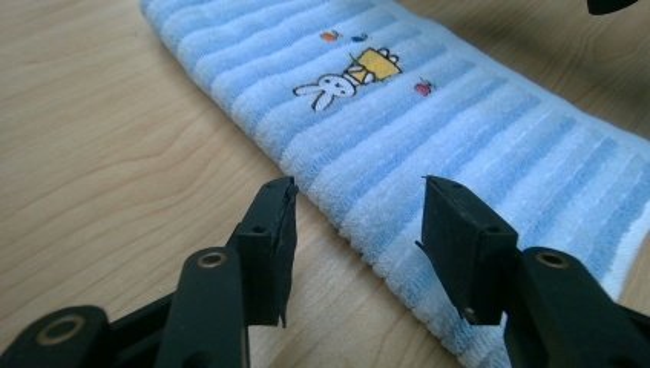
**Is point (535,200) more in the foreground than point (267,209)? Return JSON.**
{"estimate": false}

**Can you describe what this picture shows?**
A blue striped towel with an embroidered white rabbit lies on a light wood-grain surface, with two black gripper fingers in the foreground.

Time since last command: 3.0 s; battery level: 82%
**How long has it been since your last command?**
It has been 3.0 s since my last command.

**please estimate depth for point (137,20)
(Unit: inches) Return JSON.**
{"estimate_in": 8.4}

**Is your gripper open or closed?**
My gripper is open.

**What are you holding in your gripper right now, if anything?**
I am not holding anything.

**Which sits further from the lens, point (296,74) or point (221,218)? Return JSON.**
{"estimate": "point (296,74)"}

